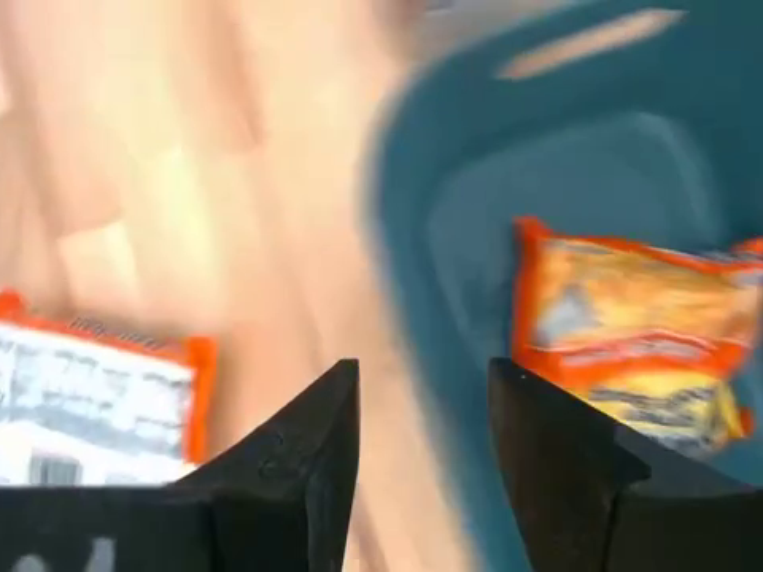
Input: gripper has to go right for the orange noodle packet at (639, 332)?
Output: Yes.
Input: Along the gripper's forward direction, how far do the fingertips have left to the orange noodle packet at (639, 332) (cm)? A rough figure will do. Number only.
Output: 13
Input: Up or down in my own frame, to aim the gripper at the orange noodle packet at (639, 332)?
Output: down
